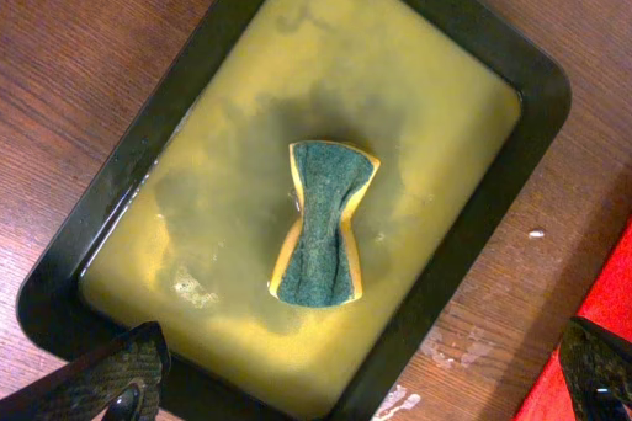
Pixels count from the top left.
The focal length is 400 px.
Q1. The sponge at pixel 314,281 — depth (m)? Return JSON.
A1. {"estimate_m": 0.219}

Q2. What's the lateral misalignment of the sponge at pixel 314,281 relative to the jaws (m)? Return JSON. Positive means left.
A2. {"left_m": 0.028}

Q3. Should the hand be moved left or right to match up with the black tray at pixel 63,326? Return JSON.
A3. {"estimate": "left"}

Q4. remaining TCP advance to the black tray (m)? Return JSON.
A4. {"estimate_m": 0.085}

